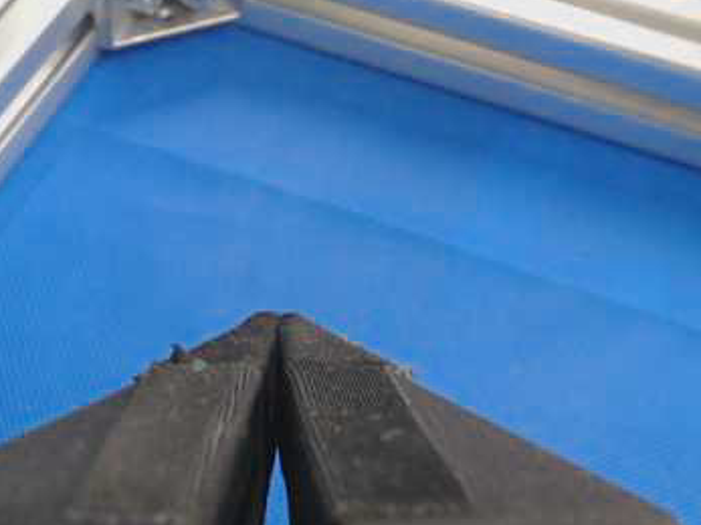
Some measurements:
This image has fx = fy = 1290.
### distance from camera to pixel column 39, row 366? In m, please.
0.264 m

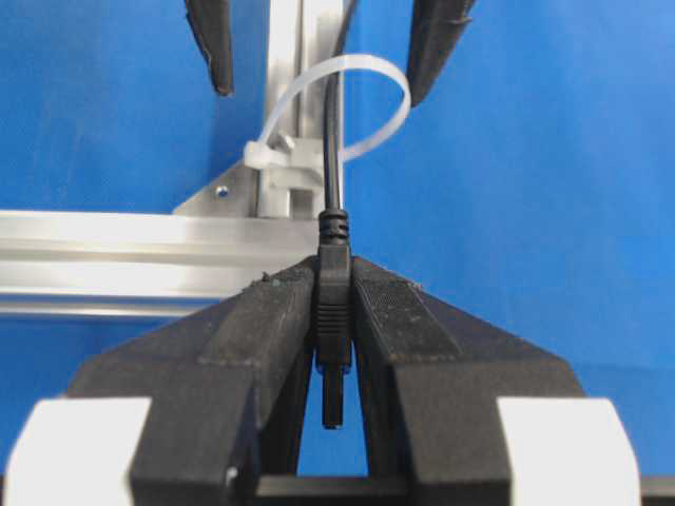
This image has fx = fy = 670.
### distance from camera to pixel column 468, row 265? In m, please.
0.256 m

